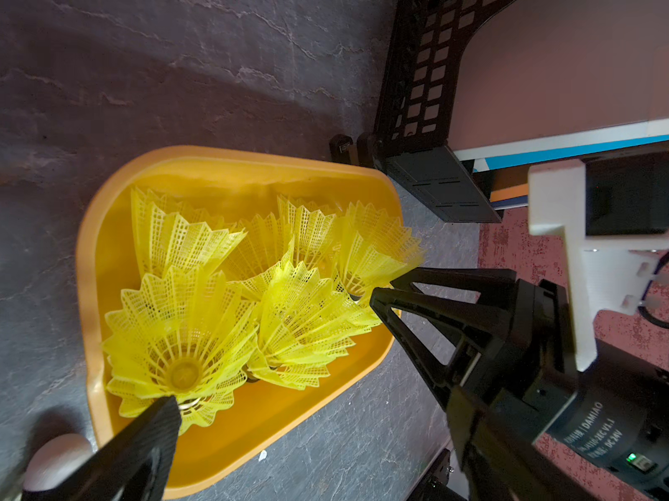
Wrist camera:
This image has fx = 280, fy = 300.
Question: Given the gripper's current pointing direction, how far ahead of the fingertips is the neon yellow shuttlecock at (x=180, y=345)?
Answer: 0.040 m from the fingertips.

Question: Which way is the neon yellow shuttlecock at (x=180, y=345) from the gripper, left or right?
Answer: Hmm, left.

